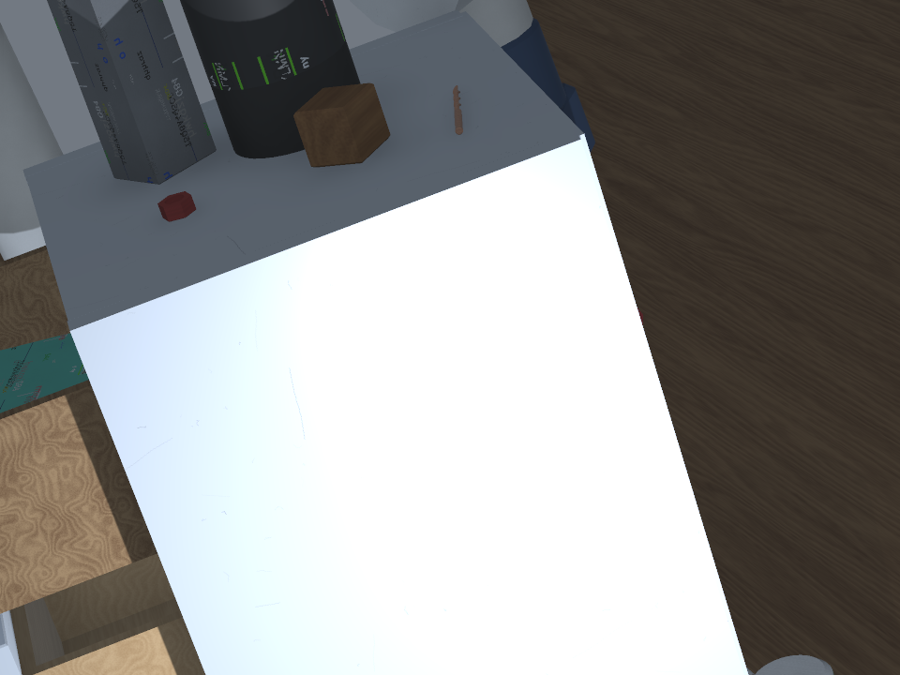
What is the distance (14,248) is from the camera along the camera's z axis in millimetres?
1962

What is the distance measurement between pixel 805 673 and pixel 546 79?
15.24 inches

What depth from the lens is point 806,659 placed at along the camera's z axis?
1.71 m

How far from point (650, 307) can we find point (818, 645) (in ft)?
3.87

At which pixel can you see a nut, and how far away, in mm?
(176,206), 1445 mm

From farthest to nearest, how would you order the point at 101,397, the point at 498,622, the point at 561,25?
1. the point at 561,25
2. the point at 498,622
3. the point at 101,397

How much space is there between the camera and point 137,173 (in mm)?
1516

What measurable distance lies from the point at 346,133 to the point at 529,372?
153mm

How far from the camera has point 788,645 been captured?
143.00 inches

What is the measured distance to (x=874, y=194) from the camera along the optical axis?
4.83 m

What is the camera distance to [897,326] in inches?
171.47

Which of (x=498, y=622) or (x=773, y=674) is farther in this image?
(x=773, y=674)

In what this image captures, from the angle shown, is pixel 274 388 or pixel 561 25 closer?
pixel 274 388

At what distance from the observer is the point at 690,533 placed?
4.805 ft

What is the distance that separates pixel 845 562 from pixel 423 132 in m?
2.42

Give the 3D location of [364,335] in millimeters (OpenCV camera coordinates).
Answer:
(-42, -1, 1386)

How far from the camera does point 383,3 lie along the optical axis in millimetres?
1656

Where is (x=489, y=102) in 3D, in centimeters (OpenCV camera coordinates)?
(2.1, -12.2, 146.6)
